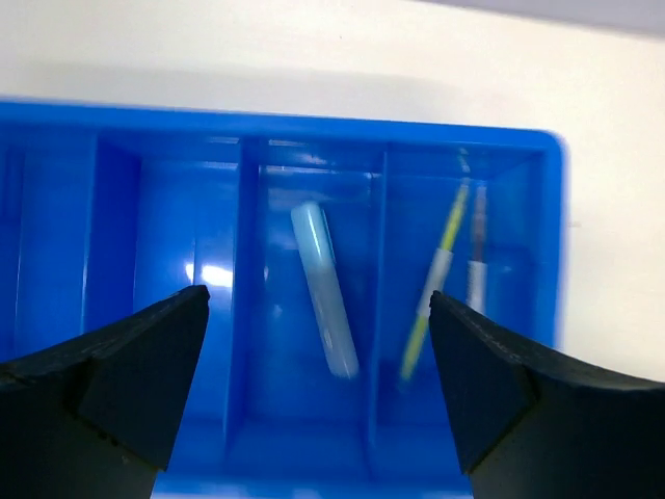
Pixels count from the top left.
please estimate depth for the spot at pixel (x=110, y=121)
A rough figure will do.
~209 millimeters.

How far away from the viewer does the spot at pixel (x=105, y=456) sit? A rough figure will do.
~85 millimeters.

Quick one: depth of the spot at pixel (x=235, y=375)? A rough figure will do.
~247 millimeters.

